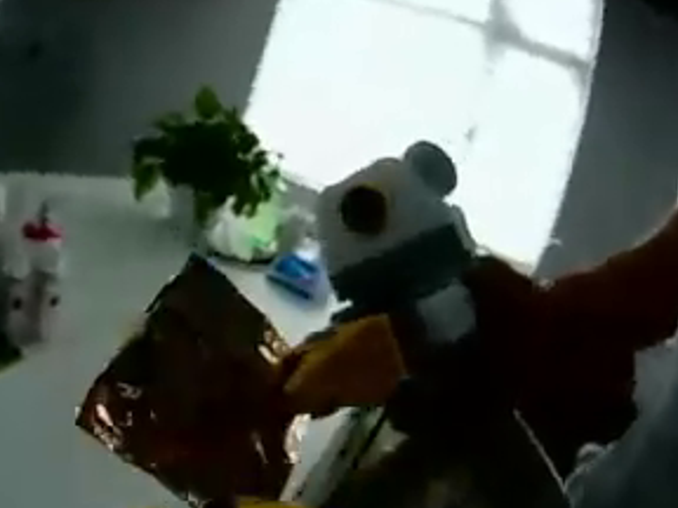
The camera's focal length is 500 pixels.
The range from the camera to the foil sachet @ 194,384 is 0.12 metres.
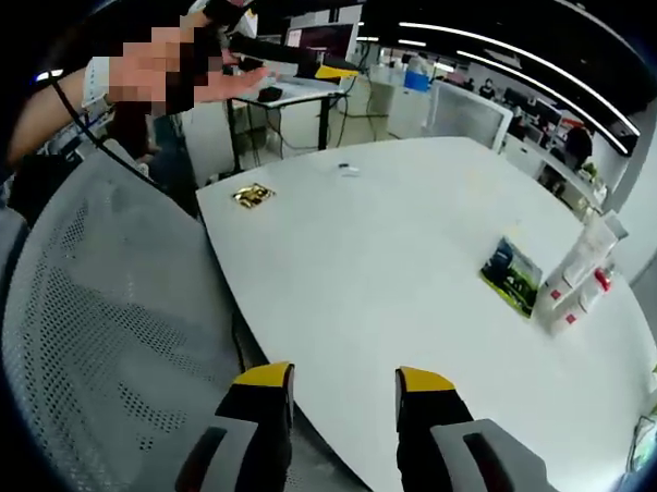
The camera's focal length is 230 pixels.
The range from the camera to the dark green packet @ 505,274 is 0.29 metres.
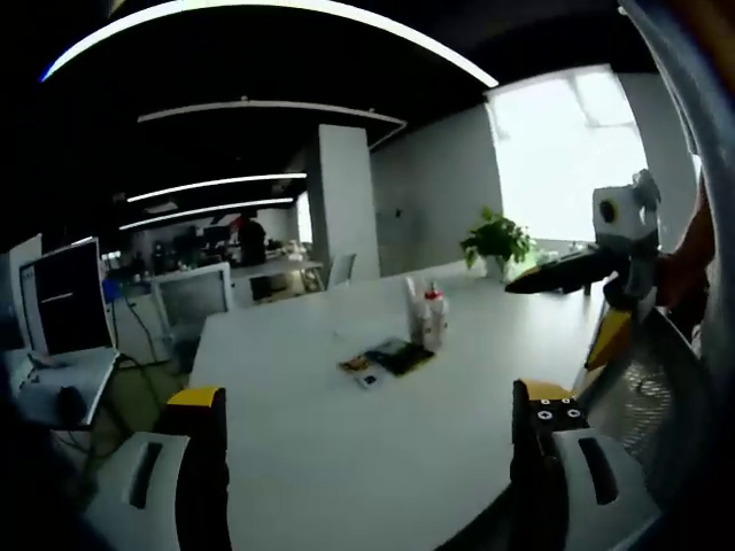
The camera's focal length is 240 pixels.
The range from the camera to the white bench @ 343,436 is 0.31 metres.
